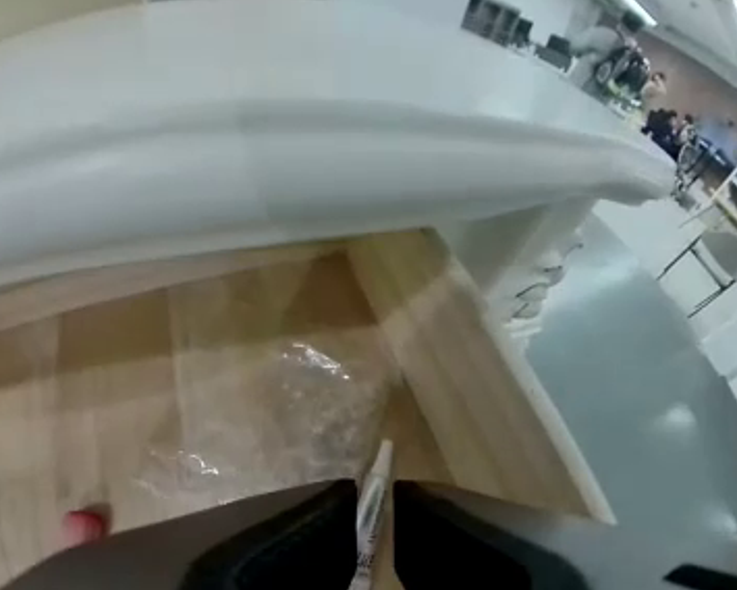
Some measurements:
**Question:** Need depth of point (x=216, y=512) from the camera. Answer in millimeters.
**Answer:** 67 mm.

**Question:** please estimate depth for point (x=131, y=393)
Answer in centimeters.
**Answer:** 13.8 cm.

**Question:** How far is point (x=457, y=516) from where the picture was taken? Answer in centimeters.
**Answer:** 6.8 cm.

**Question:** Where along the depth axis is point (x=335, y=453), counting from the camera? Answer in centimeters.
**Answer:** 14.6 cm.

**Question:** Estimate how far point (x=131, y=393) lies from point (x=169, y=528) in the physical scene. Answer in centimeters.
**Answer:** 11.0 cm.

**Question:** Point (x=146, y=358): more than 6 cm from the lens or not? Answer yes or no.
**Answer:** Yes.

